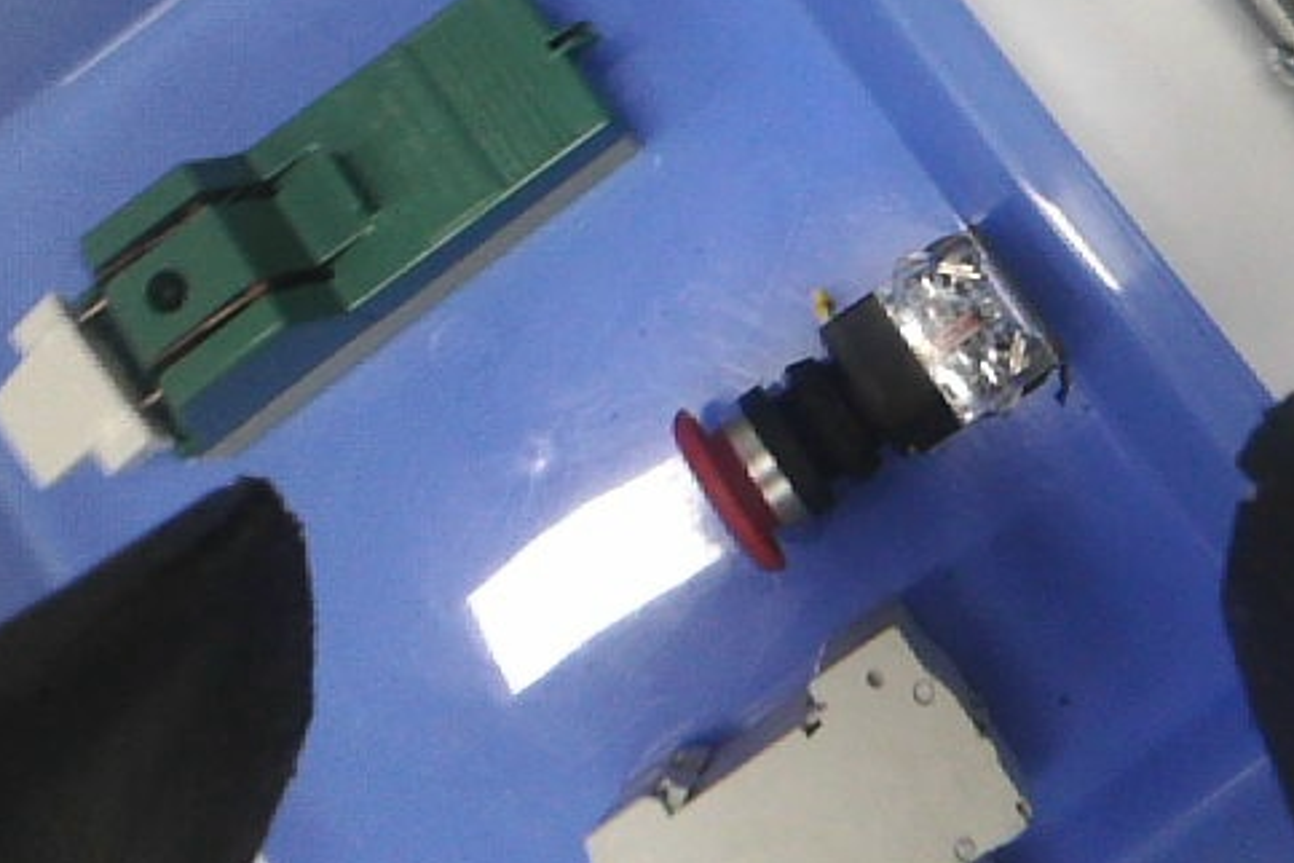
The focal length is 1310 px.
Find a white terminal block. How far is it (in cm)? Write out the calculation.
Position in the image: (815, 818)
Edge pixels: (644, 786), (1019, 786)
Size in the image = 1019 − 644 = 375 px
Physical size ≈ 7.2 cm
Distance from the camera = focal length × physical size ÷ size in the image = 1310 × 7.2 ÷ 375 = 25.2 cm
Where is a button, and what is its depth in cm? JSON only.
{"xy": [858, 403], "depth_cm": 26.3}
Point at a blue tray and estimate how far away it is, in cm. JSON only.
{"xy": [711, 1], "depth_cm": 30.4}
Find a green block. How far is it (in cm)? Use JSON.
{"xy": [338, 229], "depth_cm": 27.5}
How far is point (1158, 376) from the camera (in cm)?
26.1
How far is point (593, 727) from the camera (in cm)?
29.0
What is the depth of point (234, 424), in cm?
28.8
